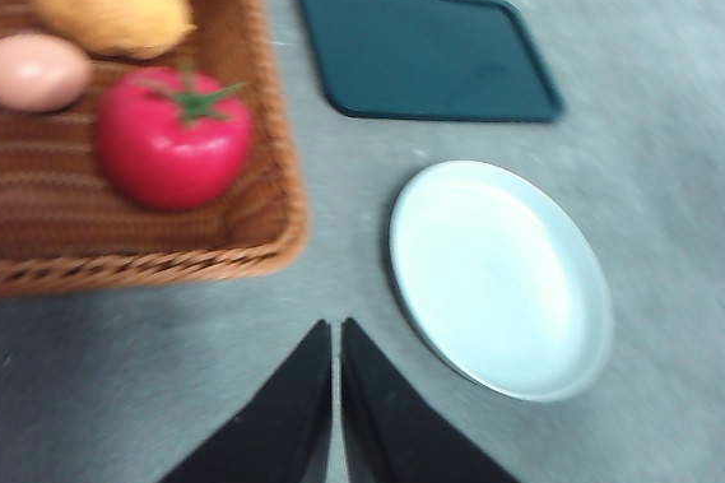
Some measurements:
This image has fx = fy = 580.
(1) In the wrist camera image, which vertical direction is the plate near (503,292) from the tomato near (172,133)? Reply with down or up. Return JSON.
Solution: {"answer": "down"}
(2) If the gripper heads right from where it is now, is it moving away from the wicker basket near (23,218)? Return JSON.
Solution: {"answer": true}
(3) In the frame, is the tomato near (172,133) to the right or to the left of the plate near (503,292)? Return JSON.
Solution: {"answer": "left"}
